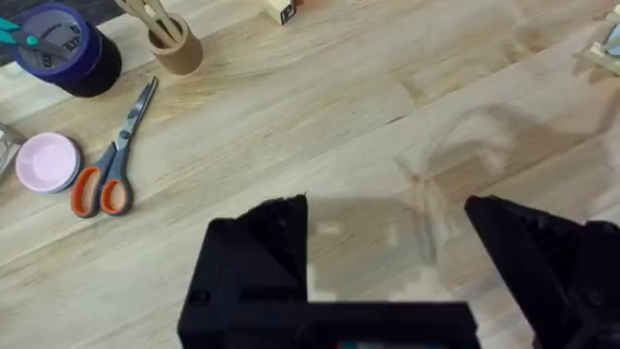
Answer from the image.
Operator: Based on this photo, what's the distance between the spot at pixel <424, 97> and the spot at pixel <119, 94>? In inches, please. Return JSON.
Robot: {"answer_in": 16.8}
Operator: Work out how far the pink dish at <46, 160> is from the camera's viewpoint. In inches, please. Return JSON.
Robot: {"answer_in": 18.7}
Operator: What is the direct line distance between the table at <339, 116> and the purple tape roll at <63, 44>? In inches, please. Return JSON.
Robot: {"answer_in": 14.1}
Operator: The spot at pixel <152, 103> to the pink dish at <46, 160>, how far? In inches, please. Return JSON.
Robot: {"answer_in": 6.2}
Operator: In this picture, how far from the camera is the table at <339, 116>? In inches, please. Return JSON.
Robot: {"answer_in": 19.0}
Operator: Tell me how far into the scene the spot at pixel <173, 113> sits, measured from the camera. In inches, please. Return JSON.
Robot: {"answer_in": 19.3}
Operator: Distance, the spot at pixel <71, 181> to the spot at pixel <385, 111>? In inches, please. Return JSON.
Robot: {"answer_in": 17.0}
